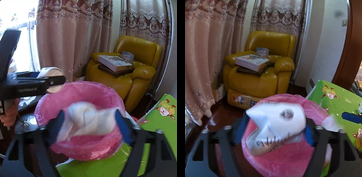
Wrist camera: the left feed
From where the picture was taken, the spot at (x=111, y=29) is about 115.2 centimeters away.
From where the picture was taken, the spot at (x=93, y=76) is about 109.4 centimeters away.
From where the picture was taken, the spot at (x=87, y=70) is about 121.4 centimeters away.
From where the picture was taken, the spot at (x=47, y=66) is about 89.3 centimeters away.
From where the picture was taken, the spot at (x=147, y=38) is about 106.4 centimeters away.
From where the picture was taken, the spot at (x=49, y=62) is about 89.2 centimeters away.
